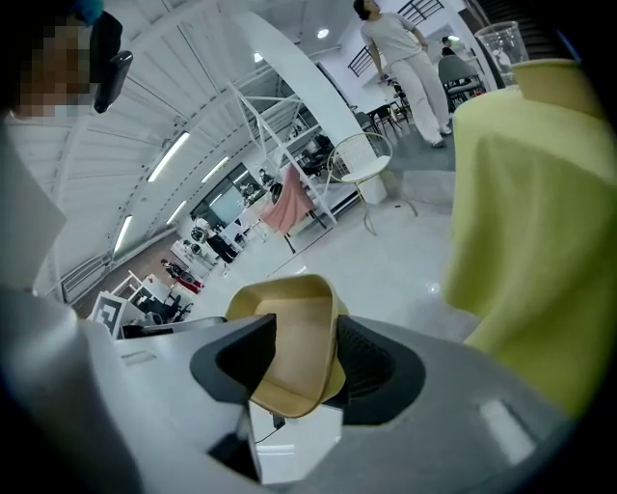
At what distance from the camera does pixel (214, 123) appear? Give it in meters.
2.480 m
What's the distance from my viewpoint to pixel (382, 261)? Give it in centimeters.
88.1 cm
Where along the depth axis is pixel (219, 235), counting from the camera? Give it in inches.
141.6 in
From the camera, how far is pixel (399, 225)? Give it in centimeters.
100.2 cm
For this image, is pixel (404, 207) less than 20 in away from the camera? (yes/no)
no
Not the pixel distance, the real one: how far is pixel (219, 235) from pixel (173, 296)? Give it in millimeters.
2070 mm
